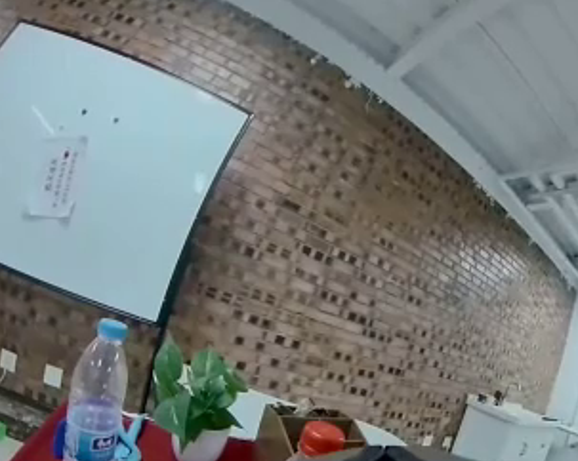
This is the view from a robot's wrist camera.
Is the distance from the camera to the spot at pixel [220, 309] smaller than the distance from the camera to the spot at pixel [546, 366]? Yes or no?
Yes
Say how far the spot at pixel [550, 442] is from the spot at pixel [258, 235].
About 10 ft
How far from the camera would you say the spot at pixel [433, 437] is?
About 5 ft
